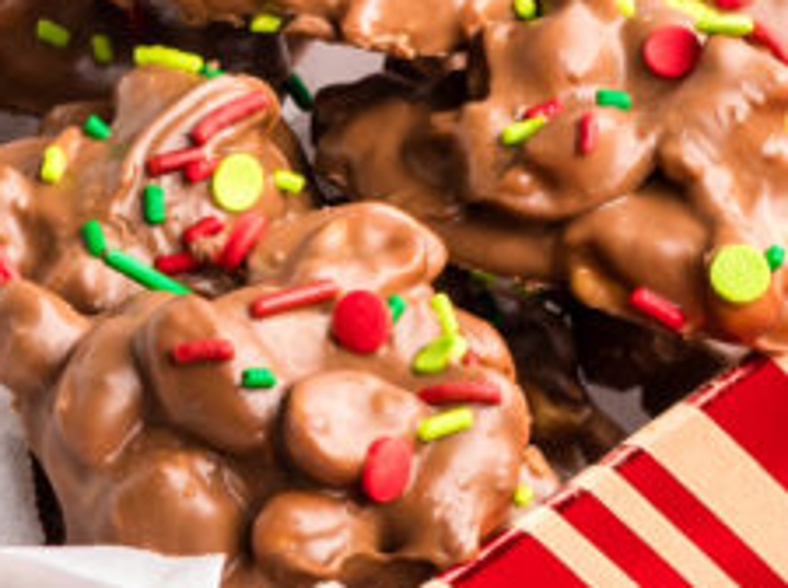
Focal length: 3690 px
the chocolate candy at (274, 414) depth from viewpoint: 0.342 metres
